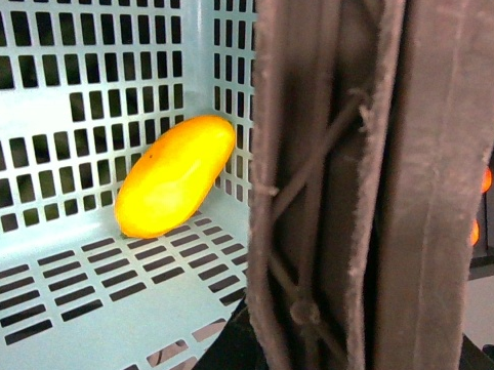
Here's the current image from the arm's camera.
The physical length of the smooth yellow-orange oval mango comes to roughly four inches.
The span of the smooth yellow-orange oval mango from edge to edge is two inches.
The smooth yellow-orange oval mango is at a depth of eleven inches.
